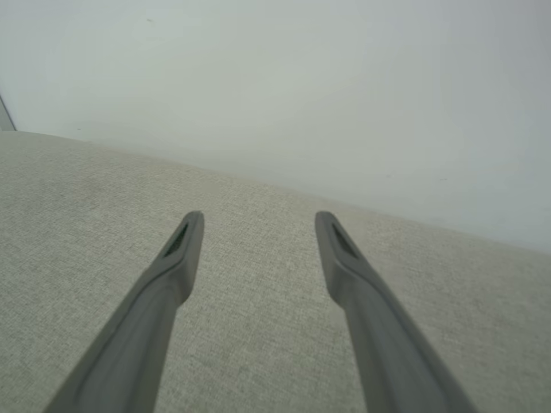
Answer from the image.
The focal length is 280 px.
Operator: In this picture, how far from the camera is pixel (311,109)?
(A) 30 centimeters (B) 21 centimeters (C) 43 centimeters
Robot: C
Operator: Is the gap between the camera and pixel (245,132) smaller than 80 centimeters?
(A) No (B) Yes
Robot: B
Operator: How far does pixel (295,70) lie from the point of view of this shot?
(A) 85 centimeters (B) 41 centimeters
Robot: B
